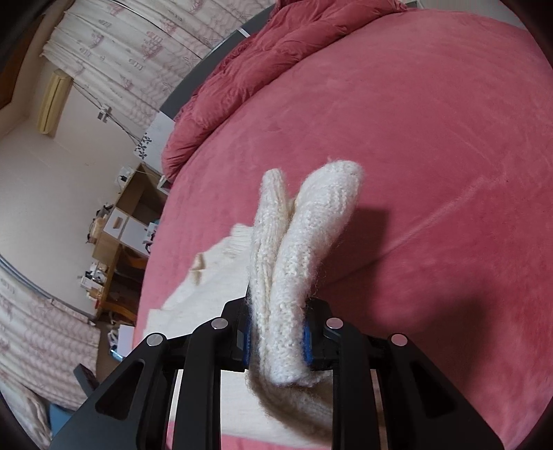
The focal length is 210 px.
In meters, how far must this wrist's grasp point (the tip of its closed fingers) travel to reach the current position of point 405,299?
0.109

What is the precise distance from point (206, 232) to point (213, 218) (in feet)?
0.111

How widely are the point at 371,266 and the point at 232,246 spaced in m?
0.188

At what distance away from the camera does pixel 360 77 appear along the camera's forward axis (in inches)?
13.61

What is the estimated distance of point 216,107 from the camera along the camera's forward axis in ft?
2.861

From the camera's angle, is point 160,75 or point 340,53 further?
point 160,75

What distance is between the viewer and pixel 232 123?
2.538ft

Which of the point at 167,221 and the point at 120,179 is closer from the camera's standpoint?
the point at 167,221

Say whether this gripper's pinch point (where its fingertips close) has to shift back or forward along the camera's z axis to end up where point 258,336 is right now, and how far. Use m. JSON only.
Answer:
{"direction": "back", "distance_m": 0.042}

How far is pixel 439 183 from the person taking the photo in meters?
0.164

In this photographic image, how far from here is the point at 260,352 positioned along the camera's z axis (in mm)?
82

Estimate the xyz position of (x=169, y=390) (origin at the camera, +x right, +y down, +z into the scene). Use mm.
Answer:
(-39, 56, 54)

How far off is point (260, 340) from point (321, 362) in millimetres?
30

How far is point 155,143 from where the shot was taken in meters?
1.637

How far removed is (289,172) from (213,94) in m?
0.884

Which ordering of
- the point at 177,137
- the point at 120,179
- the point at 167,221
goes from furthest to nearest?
the point at 120,179, the point at 177,137, the point at 167,221

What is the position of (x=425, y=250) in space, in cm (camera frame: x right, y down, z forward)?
(12.9, 1.6, 15.3)

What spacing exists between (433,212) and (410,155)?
0.262 feet

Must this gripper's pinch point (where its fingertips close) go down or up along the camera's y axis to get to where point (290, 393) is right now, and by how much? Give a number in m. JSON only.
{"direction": "down", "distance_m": 0.036}

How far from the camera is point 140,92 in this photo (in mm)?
1293

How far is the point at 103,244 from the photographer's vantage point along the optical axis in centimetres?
133.4

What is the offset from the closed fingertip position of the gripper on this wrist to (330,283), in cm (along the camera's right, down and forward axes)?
(5.1, 1.3, 7.0)

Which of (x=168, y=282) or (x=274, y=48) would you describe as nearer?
(x=168, y=282)

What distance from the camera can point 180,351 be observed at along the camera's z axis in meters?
0.066

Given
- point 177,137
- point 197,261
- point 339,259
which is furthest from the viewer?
point 177,137

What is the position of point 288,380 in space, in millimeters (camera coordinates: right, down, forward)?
(5, 58, 70)

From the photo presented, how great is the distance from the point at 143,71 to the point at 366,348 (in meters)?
2.142
